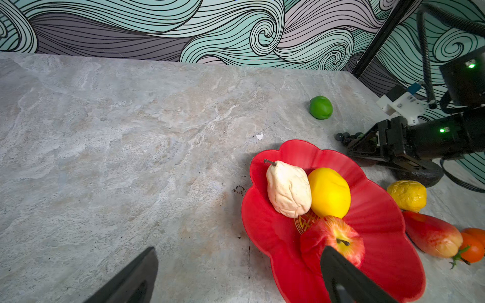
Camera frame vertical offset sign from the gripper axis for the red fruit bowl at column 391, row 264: down
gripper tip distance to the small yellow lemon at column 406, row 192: 37.5 cm
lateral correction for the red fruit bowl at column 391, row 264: right
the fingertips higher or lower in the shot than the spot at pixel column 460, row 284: higher
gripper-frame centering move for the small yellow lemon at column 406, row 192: right 30.9 cm, down 10.6 cm
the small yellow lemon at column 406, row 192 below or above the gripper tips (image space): above
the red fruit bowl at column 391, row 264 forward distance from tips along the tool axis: 8.2 cm
